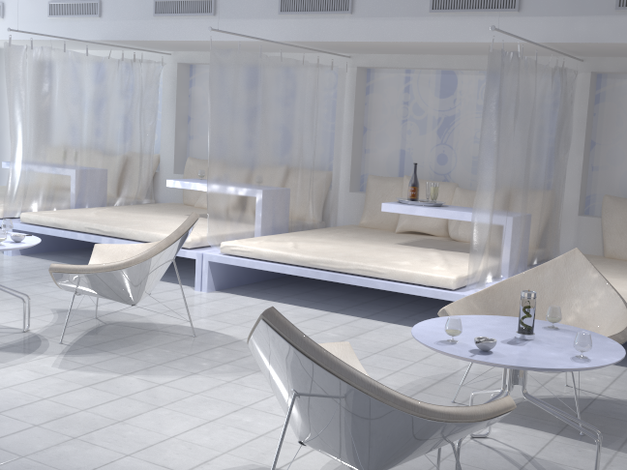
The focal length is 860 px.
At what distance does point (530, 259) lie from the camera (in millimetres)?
6282

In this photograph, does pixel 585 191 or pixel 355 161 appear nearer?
pixel 585 191

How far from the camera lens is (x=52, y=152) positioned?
8.05 m

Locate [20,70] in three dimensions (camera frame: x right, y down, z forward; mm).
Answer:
(-2553, -1443, 7652)

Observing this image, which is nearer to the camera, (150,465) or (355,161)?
(150,465)

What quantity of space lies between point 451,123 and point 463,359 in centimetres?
502

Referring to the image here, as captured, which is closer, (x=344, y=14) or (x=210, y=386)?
(x=210, y=386)

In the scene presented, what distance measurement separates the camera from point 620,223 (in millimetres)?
6719

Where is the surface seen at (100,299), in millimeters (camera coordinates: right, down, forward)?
(-1505, 455, 6166)

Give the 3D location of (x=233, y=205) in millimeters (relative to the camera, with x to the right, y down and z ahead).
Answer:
(-626, -233, 6807)

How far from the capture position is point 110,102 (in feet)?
28.1

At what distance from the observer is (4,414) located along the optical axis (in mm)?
3774

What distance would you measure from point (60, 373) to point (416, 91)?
4656 millimetres

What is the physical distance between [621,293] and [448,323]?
7.92ft

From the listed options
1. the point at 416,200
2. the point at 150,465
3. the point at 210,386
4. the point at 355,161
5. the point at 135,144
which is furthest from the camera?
the point at 135,144

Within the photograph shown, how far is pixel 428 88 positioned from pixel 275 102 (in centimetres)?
159

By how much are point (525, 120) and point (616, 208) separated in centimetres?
147

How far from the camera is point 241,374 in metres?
4.51

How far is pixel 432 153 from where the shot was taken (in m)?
7.89

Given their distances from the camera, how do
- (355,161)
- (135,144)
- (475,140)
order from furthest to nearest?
(135,144), (355,161), (475,140)

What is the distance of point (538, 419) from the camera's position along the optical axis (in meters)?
4.01

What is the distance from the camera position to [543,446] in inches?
144

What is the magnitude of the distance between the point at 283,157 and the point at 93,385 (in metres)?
3.52
